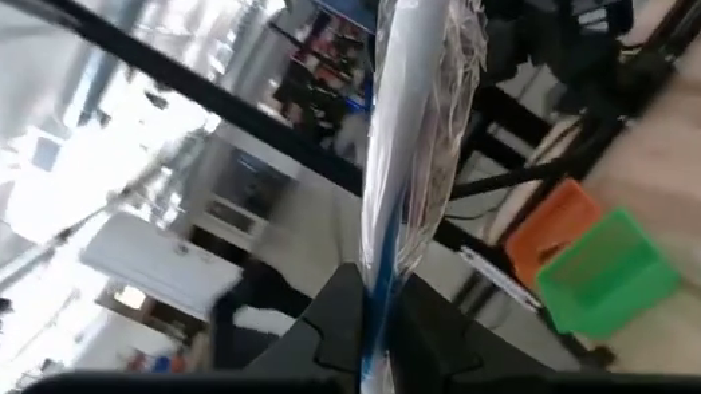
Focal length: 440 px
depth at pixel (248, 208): 5.093 metres
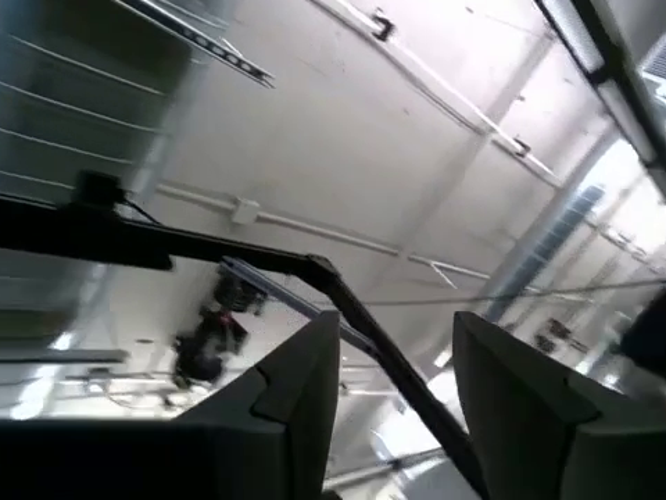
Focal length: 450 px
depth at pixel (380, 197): 2.796 metres
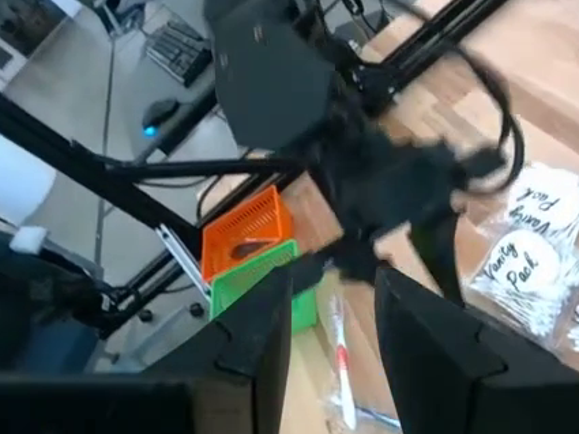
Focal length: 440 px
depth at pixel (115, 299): 0.850 metres
